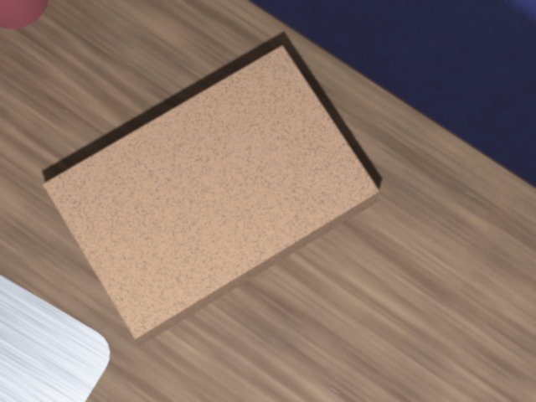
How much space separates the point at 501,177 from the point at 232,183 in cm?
17.4

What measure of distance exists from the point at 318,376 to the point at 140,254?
0.434ft

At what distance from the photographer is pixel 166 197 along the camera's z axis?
791 millimetres

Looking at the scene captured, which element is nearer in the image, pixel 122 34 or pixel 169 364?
pixel 169 364

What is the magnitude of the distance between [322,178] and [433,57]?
766 mm

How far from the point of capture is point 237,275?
2.555 ft

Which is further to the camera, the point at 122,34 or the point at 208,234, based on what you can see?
the point at 122,34

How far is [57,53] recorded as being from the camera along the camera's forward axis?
0.85m

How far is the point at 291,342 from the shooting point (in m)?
0.80

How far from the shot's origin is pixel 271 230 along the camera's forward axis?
78.6 centimetres

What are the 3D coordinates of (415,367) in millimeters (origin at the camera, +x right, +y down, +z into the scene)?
(91, 102, 794)

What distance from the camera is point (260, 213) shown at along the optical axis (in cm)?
78.9

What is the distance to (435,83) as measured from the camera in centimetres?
151.8

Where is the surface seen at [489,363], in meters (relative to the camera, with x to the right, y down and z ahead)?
(0.136, 0.100, 0.795)

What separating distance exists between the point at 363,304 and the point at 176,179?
14.0 cm

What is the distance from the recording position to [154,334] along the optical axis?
79.1cm

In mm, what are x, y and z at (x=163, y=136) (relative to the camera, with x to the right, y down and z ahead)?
(-64, -40, 801)

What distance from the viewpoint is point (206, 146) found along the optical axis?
0.80 metres

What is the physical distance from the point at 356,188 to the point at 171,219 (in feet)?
0.38

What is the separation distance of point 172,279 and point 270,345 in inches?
2.94
